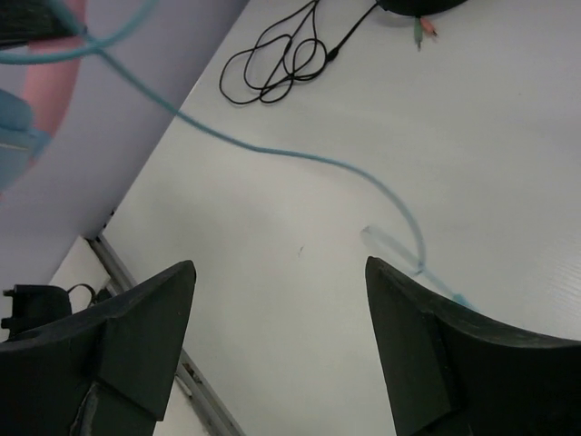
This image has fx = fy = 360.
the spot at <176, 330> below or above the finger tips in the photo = below
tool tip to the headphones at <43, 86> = 8 in
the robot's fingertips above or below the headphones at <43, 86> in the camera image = below
